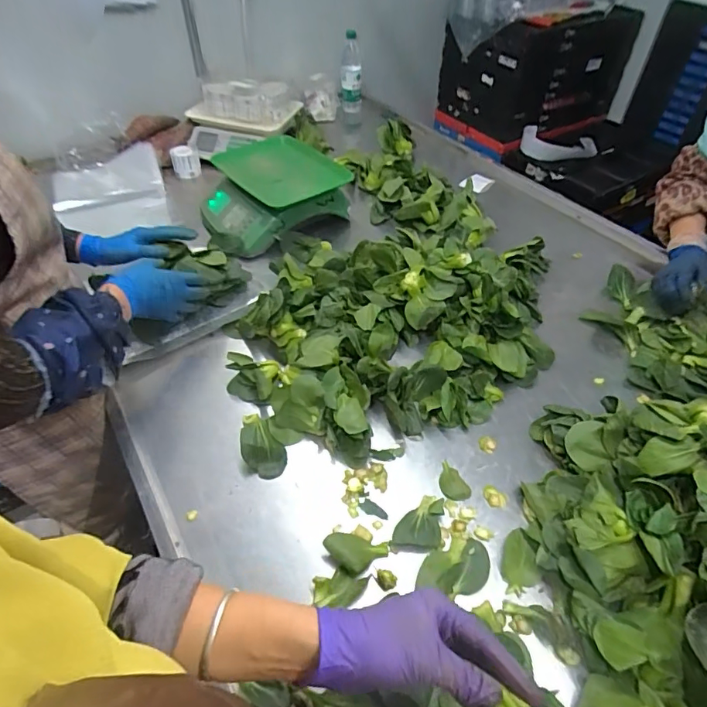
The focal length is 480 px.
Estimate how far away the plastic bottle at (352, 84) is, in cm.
152.3
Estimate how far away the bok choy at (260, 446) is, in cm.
68.4
